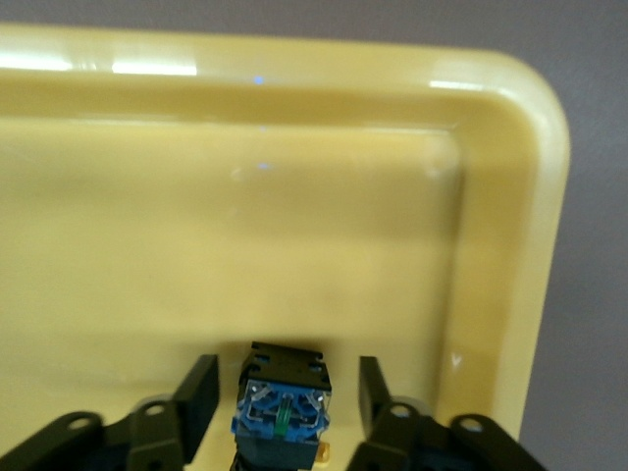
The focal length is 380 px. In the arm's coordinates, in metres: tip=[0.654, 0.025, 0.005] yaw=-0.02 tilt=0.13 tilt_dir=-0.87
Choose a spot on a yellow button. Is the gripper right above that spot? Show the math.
Yellow button: at (283, 408)
Where the gripper would land: (291, 375)
Gap right in the image ≈ -0.004 m
Gap up in the image ≈ -0.001 m
Image right, in the arm's axes = (cos(yaw), sin(yaw)) = (cos(-0.02), sin(-0.02)) = (1.000, -0.020)
Image up, in the arm's axes = (-sin(yaw), cos(yaw)) = (0.020, 1.000)
Move = gap right × image right + gap up × image up = -0.004 × (1.000, -0.020) + (-0.001) × (0.020, 1.000) = (-0.004, -0.001) m
New position = tip + move = (0.654, 0.025) + (-0.004, -0.001) = (0.650, 0.024) m
Distance to move = √((-0.004)² + (-0.001)²) = 0.004 m
Lined up (within 0.02 m)? 0.004 < 0.02, so yes
